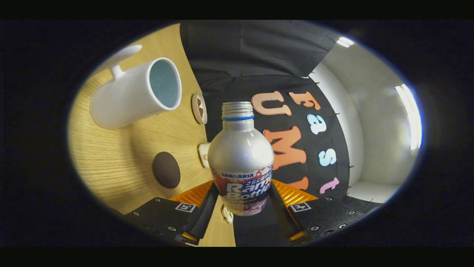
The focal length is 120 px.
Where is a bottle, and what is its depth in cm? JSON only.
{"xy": [241, 150], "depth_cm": 9.5}
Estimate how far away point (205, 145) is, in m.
0.455
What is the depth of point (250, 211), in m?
0.123
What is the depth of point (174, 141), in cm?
27.9
